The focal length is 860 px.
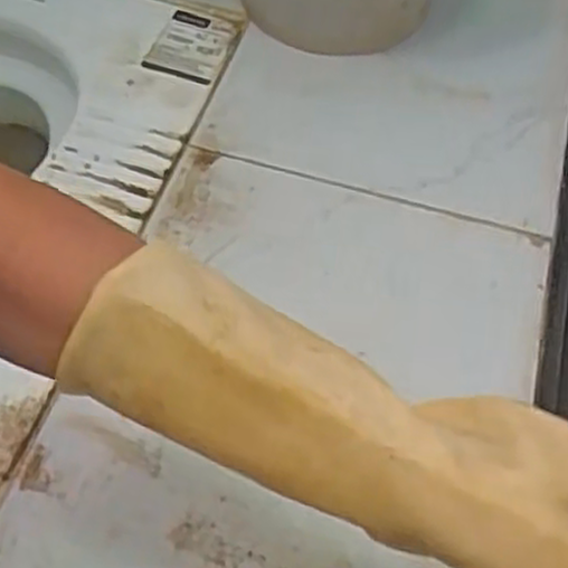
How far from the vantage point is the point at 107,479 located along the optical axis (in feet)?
1.93

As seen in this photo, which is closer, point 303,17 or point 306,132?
point 306,132

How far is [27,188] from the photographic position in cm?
35.9

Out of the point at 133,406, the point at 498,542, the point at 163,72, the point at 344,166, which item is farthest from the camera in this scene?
the point at 163,72

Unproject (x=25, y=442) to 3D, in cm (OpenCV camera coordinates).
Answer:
(-17.9, 10.8, 60.1)

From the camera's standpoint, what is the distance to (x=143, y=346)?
332 mm

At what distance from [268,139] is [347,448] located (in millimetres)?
489

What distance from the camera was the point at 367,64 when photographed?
0.86 m

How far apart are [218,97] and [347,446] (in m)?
0.56

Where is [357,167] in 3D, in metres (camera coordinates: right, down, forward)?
(0.064, -0.104, 0.760)

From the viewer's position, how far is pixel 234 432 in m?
0.34

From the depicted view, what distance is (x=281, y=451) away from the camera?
1.089 ft

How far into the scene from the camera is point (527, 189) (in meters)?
0.76

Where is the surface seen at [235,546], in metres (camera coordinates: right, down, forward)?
(-0.032, 0.164, 0.565)

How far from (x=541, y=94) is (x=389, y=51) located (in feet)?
0.53

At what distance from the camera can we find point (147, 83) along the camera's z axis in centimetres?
83.4

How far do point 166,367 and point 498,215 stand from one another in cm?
48.3

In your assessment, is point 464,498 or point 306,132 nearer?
point 464,498

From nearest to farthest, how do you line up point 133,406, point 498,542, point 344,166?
point 498,542 < point 133,406 < point 344,166

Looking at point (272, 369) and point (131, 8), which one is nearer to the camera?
point (272, 369)

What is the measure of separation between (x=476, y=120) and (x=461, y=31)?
0.565 ft

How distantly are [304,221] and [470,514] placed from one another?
472mm

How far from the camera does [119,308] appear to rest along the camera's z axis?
33.1 cm
